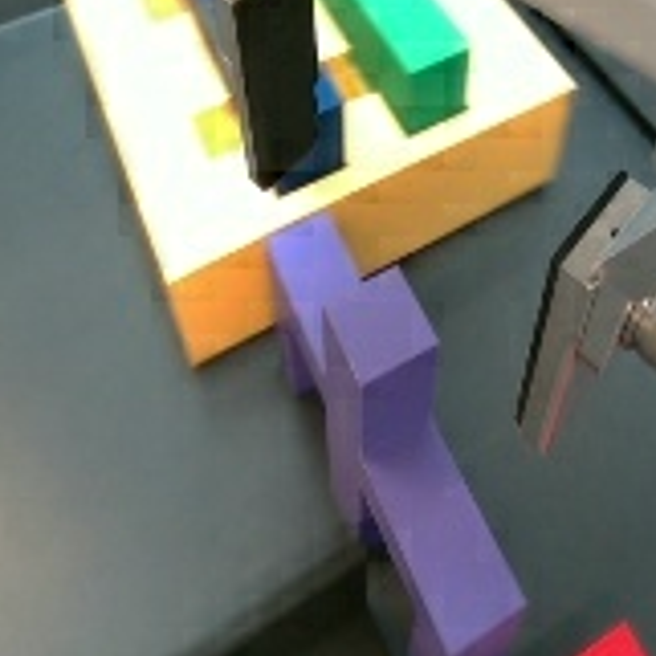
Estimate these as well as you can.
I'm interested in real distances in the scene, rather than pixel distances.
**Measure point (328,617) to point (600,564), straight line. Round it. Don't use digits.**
Thirteen centimetres.

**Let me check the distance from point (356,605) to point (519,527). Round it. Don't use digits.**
Eight centimetres.

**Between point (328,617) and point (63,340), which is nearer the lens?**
Point (328,617).

